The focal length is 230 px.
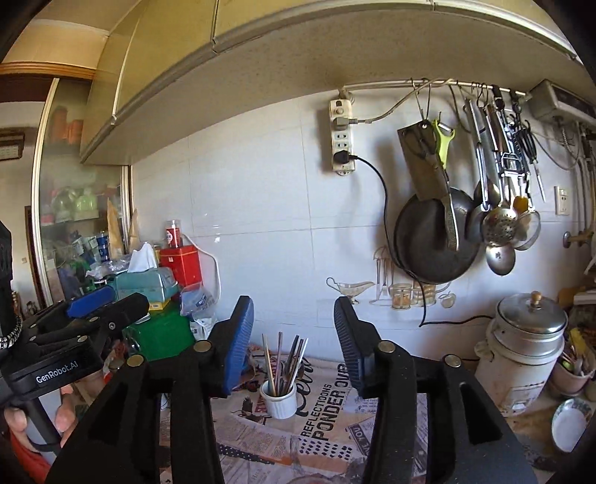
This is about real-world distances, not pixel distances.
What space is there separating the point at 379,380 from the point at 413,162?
0.50 m

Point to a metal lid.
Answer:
(532, 315)

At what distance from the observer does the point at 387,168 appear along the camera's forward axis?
0.52 metres

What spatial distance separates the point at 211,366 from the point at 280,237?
59.3 centimetres

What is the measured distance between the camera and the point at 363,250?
58.0cm

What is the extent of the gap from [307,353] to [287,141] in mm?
658

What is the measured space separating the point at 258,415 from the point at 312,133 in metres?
0.78

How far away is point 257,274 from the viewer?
710mm

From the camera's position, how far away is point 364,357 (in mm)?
72

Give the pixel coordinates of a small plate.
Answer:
(570,424)

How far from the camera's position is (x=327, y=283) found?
24.83 inches

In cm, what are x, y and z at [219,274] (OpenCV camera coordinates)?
(-24.8, 10.0, 76.7)

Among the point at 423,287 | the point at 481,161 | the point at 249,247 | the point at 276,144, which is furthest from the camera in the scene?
the point at 249,247

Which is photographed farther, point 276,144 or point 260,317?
point 260,317

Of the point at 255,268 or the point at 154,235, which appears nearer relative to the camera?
the point at 255,268

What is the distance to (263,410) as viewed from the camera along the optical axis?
515 mm

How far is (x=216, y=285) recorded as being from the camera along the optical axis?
0.78m

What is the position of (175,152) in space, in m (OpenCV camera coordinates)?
(-0.456, -0.370, 0.769)

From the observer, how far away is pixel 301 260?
64.9 centimetres
